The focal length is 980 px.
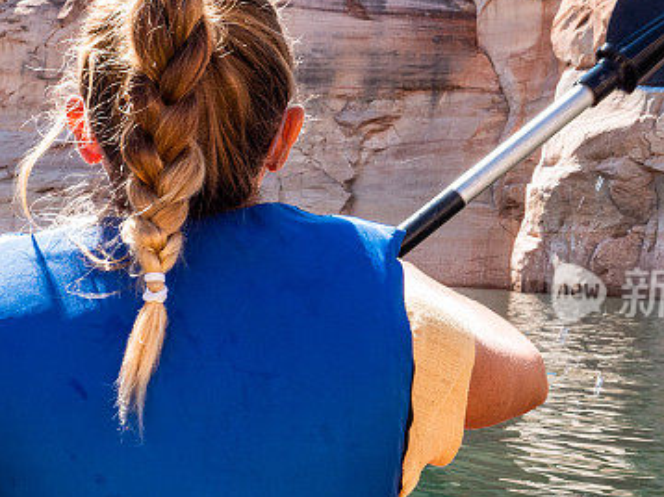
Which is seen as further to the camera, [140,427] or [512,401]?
[512,401]

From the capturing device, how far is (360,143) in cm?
3281

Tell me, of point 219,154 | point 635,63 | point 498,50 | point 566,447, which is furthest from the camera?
point 498,50

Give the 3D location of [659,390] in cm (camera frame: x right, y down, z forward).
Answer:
(258, 114, 812)

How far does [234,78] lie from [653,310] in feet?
63.4

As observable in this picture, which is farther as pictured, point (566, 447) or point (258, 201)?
point (566, 447)

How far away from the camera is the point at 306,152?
32814 millimetres

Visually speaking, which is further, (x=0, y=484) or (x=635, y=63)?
(x=635, y=63)

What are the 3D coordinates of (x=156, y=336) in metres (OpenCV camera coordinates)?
(-0.19, 0.09, 1.04)

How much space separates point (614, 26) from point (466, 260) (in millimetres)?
28066

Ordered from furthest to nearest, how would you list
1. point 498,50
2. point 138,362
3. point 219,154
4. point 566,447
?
point 498,50, point 566,447, point 219,154, point 138,362

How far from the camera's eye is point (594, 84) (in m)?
2.24

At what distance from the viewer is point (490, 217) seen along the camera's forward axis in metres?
30.3

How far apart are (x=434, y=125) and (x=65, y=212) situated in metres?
31.4

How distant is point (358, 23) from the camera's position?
109 feet

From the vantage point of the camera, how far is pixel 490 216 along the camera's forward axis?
3034 cm

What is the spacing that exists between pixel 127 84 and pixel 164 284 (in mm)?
265

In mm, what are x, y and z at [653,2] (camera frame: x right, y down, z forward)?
(766, -590, 2495)

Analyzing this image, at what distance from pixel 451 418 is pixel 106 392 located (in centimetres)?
43

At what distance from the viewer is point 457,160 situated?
3174cm

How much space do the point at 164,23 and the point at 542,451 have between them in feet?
16.6

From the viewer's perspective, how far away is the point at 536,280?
25.9 meters

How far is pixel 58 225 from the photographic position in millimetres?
1282
